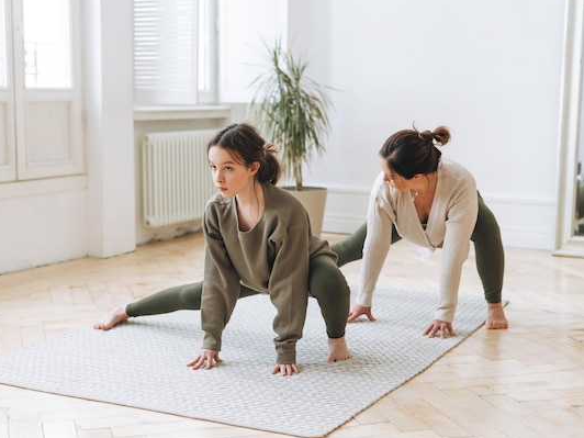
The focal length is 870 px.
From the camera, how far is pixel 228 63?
536 cm

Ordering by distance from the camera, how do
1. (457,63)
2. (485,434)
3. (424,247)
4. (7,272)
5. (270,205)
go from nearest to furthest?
(485,434) < (270,205) < (424,247) < (7,272) < (457,63)

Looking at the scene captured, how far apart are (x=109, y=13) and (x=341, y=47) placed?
1577mm

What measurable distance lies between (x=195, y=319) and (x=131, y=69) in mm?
1827

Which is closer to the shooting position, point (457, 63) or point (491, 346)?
point (491, 346)

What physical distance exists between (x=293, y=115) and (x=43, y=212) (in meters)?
1.48

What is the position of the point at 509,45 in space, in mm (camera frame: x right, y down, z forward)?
(1240, -987, 4928)

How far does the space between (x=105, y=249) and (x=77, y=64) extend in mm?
958

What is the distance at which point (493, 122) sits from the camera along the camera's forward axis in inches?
198

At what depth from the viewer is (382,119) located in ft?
17.5

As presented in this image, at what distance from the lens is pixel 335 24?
5.36 m

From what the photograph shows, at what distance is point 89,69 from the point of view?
441 centimetres

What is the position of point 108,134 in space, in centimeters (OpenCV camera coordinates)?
(-94, -43, 447)

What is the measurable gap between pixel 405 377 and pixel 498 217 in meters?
2.68

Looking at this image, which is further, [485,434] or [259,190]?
[259,190]

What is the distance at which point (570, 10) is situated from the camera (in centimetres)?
466

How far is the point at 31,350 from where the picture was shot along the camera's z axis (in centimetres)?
282

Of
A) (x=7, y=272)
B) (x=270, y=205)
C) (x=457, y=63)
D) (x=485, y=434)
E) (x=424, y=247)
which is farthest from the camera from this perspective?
(x=457, y=63)

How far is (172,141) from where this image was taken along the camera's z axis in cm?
497

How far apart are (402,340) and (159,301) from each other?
847 millimetres

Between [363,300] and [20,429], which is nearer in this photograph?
[20,429]

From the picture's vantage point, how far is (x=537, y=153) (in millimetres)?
4940

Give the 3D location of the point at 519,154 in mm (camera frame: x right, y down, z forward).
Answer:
(1311, -373, 4984)
